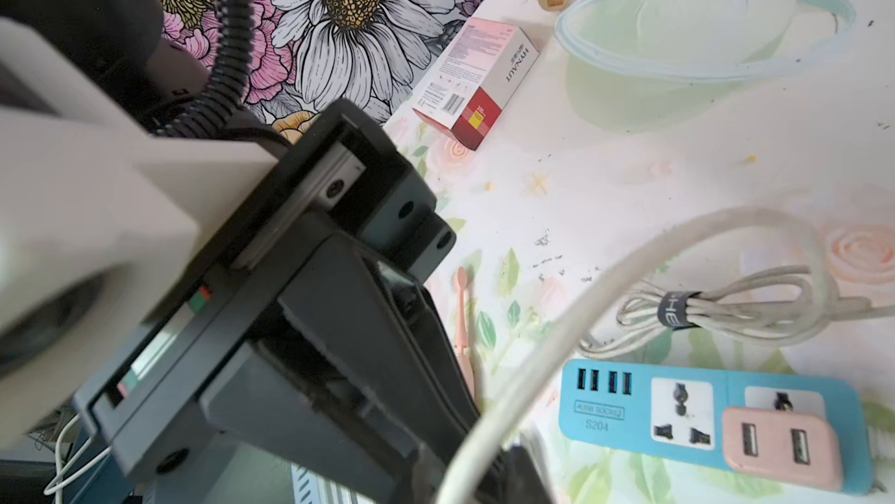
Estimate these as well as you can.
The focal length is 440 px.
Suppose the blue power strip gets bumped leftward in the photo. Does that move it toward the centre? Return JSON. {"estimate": "yes"}
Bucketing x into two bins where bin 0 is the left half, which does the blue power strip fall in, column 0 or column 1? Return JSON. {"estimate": "column 1"}
